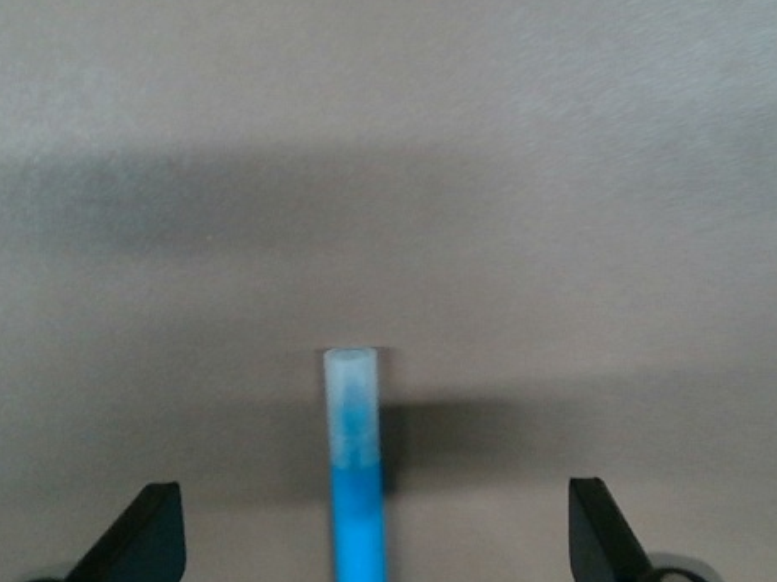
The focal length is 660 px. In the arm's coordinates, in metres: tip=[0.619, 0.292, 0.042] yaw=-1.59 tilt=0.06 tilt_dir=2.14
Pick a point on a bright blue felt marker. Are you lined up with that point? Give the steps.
Bright blue felt marker: at (351, 367)
Spot straight below the gripper: (392, 420)
Gap right in the image: about -0.011 m
Gap up in the image: about 0.020 m
Image right, in the arm's axes = (cos(yaw), sin(yaw)) = (cos(-1.59), sin(-1.59)) = (-0.019, -1.000)
Image up, in the arm's axes = (-sin(yaw), cos(yaw)) = (1.000, -0.019)
Move = gap right * image right + gap up * image up = -0.011 * (-0.019, -1.000) + 0.020 * (1.000, -0.019) = (0.020, 0.011) m
New position = tip + move = (0.619, 0.292) + (0.020, 0.011) = (0.639, 0.303) m
Distance to move = sqrt(0.020^2 + 0.011^2) = 0.023 m
Lined up (within 0.02 m)? 0.023 >= 0.02, so no
